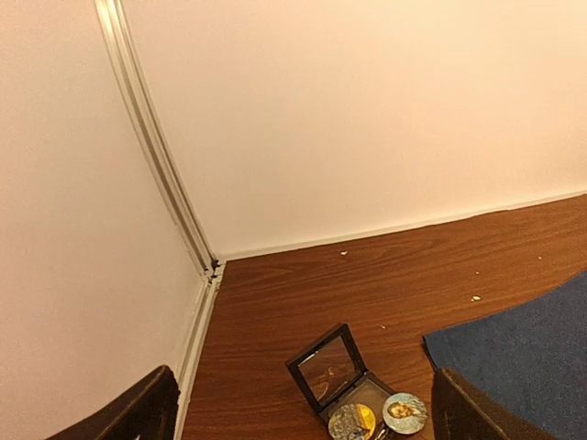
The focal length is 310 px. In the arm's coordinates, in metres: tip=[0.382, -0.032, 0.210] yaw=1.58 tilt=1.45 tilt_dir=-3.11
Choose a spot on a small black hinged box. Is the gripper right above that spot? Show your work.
Small black hinged box: at (333, 378)
Spot straight below the gripper: below the picture
Error right in the picture ≈ -0.009 m
Error up in the picture ≈ 0.108 m
Picture right, in the arm's axes = (cos(yaw), sin(yaw)) = (cos(1.58), sin(1.58)) = (-0.009, 1.000)
Picture up, in the arm's axes = (-sin(yaw), cos(yaw)) = (-1.000, -0.009)
Move = error right × picture right + error up × picture up = -0.009 × (-0.009, 1.000) + 0.108 × (-1.000, -0.009) = (-0.108, -0.010) m
New position = tip + move = (0.382, -0.032) + (-0.108, -0.010) = (0.274, -0.042) m
Distance to move = √((-0.108)² + (-0.010)²) = 0.108 m
Lined up (within 0.02 m)? 0.108 ≥ 0.02, so no
